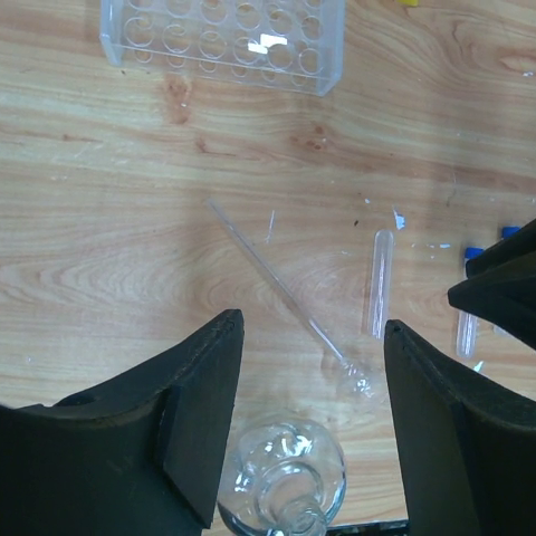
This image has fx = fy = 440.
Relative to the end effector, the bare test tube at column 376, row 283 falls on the right.
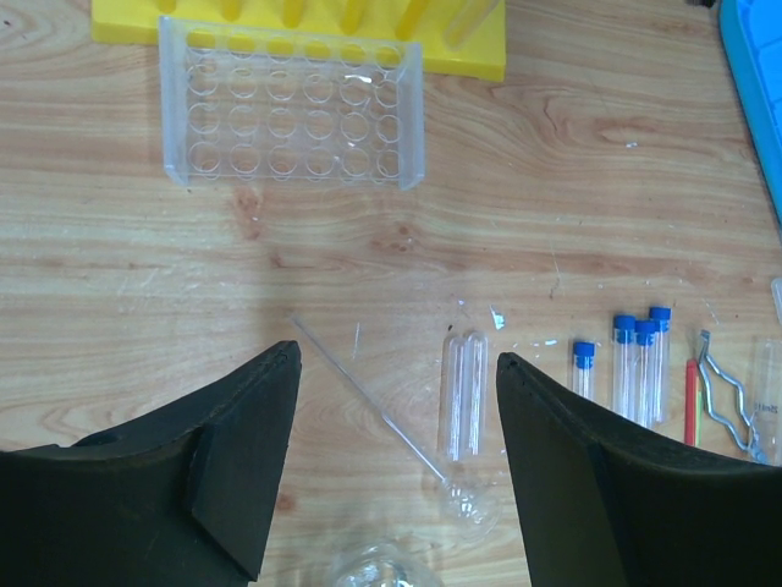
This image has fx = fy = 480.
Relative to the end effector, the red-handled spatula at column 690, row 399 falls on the right.
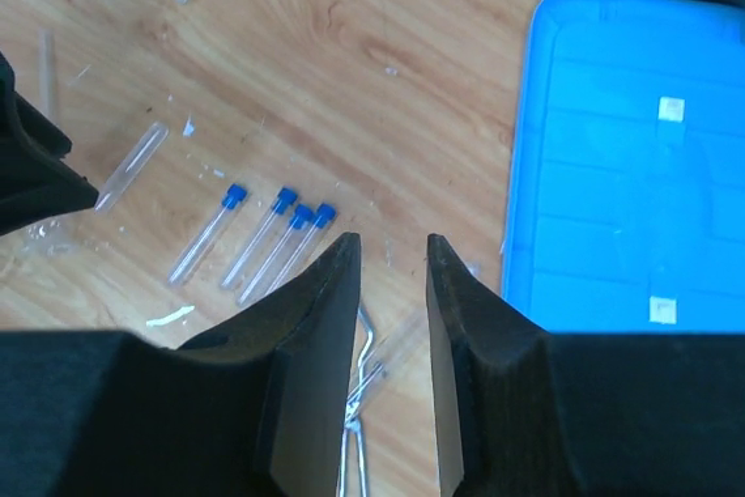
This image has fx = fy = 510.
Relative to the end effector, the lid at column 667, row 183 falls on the right.
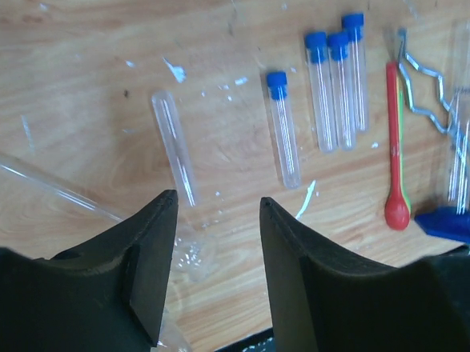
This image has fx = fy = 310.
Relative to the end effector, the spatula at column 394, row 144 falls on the right.
